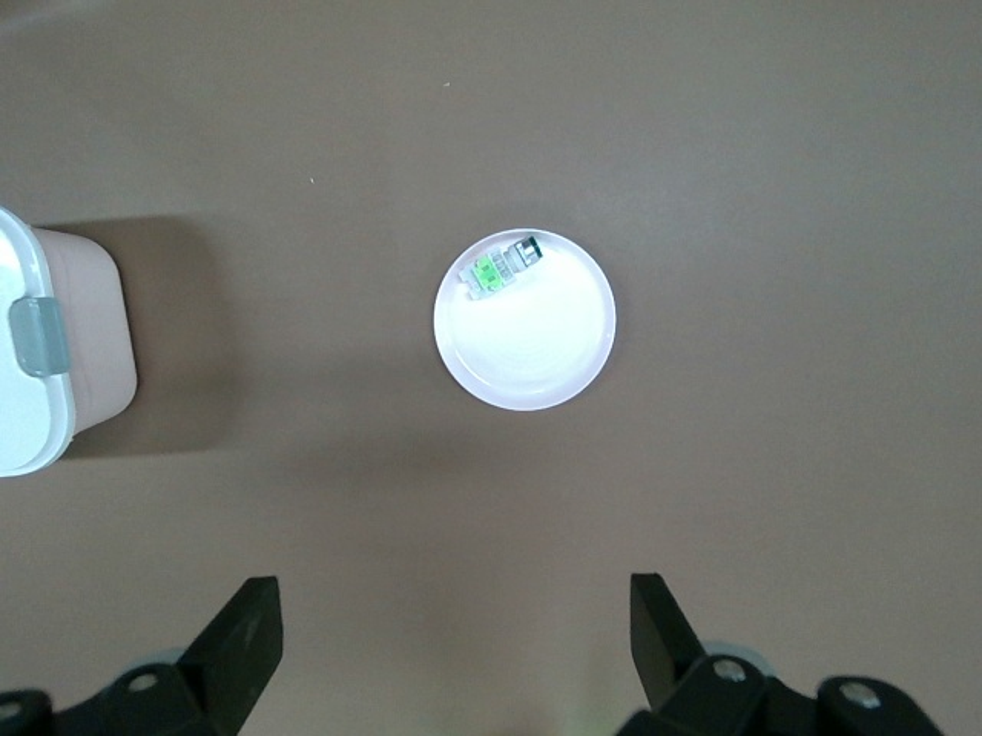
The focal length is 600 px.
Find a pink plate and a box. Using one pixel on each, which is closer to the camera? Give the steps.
Pink plate: pixel (530, 345), depth ≈ 62.4 cm
Box: pixel (40, 345), depth ≈ 48.8 cm
Comparison: 48.8 < 62.4
Closer: box
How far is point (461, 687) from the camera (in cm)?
69.5
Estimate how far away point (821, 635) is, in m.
0.661
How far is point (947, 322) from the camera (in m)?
0.600
